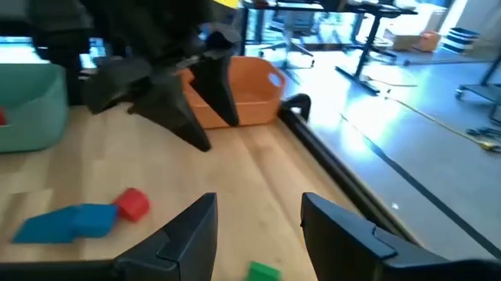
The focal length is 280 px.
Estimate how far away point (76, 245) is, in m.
0.283
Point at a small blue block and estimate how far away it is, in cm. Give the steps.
Location: (96, 218)
Endpoints: (95, 204), (95, 237)
Apparent span = 237 - 204 = 33 px
Physical span ≈ 3.4 cm
Distance = focal length · physical span / apparent span = 280 · 3.4 / 33 = 28.8 cm
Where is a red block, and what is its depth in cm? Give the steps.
Location: (132, 201)
Endpoints: (121, 215), (143, 194)
Apparent span = √((143 - 121)² + (215 - 194)²) = 30 px
Physical span ≈ 3.3 cm
Distance = focal length · physical span / apparent span = 280 · 3.3 / 30 = 30.8 cm
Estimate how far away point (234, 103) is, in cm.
30.2
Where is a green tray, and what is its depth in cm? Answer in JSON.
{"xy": [22, 87], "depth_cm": 44.6}
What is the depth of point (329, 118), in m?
2.392
